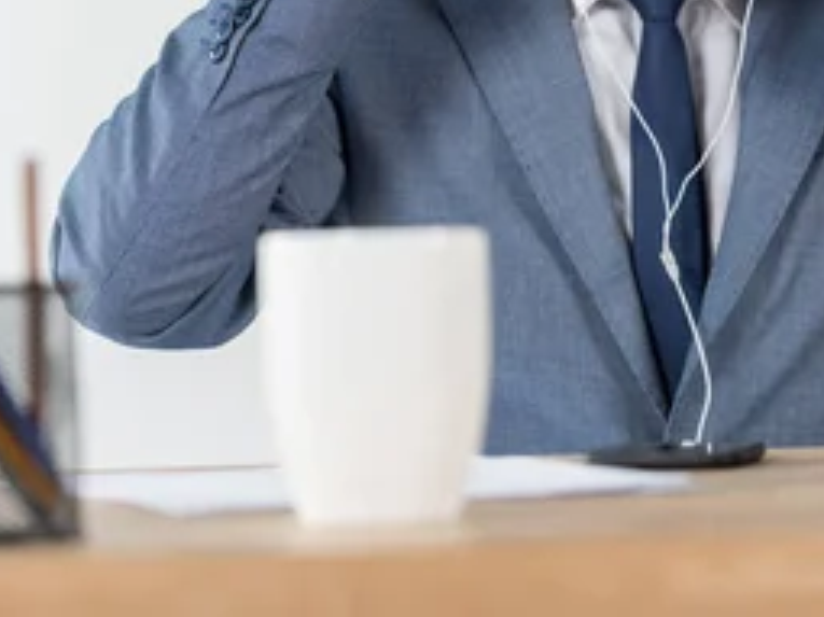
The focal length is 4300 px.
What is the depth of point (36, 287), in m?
1.651
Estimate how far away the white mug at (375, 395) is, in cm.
162.9
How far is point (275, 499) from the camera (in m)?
1.826
